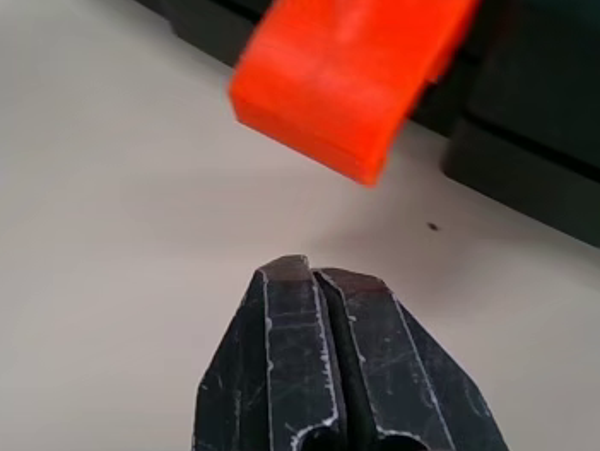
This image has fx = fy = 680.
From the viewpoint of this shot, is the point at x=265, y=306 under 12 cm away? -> yep
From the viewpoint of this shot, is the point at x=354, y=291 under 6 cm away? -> nope
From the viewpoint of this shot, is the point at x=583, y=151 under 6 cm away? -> nope
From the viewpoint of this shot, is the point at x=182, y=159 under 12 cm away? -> nope
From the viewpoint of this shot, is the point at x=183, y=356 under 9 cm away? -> nope
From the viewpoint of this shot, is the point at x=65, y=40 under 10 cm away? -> nope
